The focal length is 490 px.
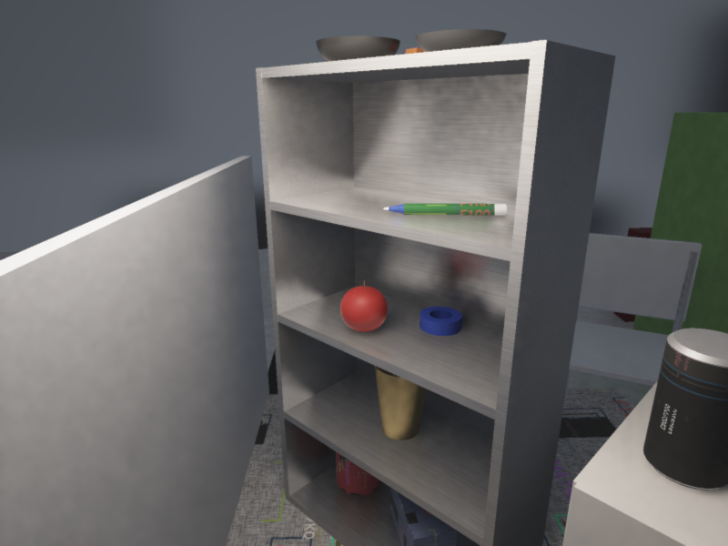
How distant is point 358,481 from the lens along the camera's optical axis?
823mm

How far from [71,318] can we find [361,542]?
591 millimetres

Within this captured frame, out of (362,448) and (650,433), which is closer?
(650,433)

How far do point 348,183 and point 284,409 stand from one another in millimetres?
378

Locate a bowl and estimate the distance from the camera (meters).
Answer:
(357, 47), 0.574 meters

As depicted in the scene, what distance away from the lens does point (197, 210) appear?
2.102ft

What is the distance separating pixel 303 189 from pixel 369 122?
0.477ft

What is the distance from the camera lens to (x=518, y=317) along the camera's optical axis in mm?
456

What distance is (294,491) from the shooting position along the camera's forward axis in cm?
84.5

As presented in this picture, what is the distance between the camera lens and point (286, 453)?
0.81 meters

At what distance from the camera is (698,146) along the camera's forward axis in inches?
85.81

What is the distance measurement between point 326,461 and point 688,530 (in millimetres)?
631

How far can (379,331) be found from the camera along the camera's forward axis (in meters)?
0.67

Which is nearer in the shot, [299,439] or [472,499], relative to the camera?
[472,499]

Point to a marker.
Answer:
(449, 208)

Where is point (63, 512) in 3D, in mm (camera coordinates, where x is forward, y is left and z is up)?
(336, 208, -166)

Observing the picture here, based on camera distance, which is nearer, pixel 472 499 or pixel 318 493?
pixel 472 499

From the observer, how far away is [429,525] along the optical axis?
0.69m

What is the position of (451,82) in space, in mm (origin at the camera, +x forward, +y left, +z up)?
(627, -113, 246)
